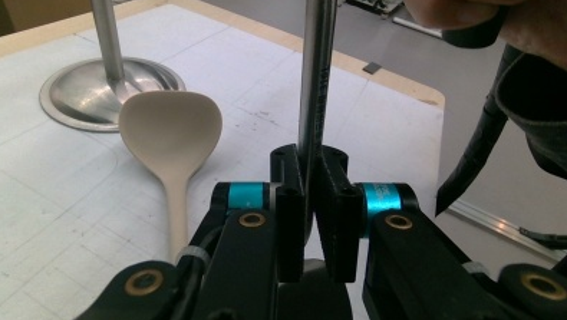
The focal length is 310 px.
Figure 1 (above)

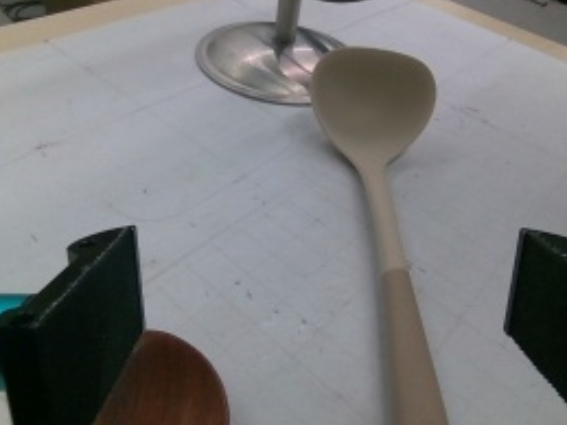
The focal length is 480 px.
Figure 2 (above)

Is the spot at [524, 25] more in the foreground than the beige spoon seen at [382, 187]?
No
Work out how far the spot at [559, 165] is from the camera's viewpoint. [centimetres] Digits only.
36.0
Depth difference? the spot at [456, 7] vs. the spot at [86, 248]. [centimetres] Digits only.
50.4
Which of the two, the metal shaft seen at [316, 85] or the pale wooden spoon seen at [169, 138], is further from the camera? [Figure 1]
pale wooden spoon
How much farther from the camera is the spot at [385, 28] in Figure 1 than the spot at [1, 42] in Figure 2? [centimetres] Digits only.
198.8
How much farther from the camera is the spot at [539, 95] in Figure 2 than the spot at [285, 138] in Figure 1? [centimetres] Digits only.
9.5
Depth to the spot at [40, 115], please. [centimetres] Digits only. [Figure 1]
29.8
